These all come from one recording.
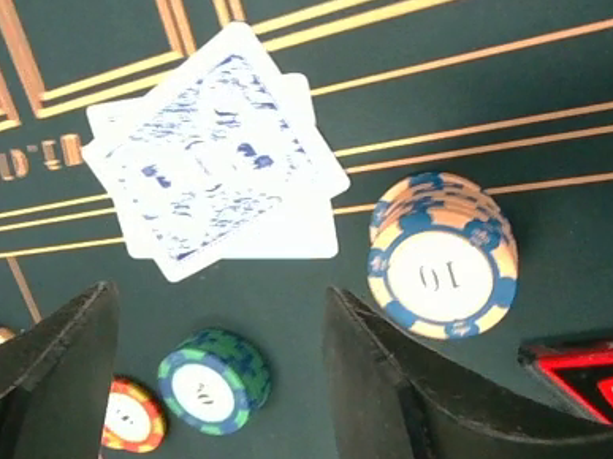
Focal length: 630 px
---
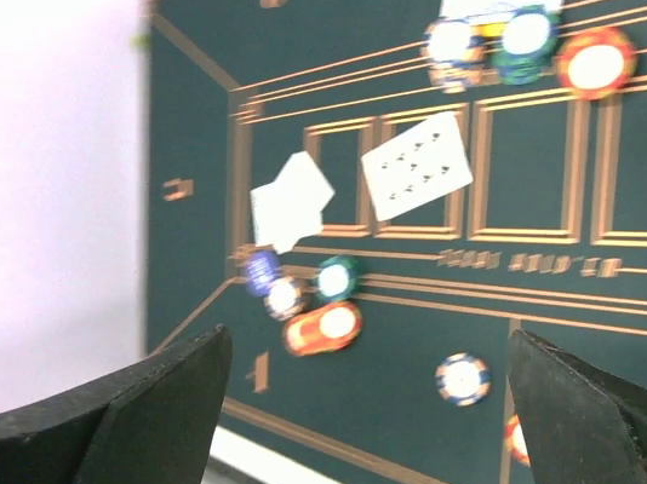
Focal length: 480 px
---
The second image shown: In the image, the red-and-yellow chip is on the right.
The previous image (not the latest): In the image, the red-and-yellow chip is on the left.
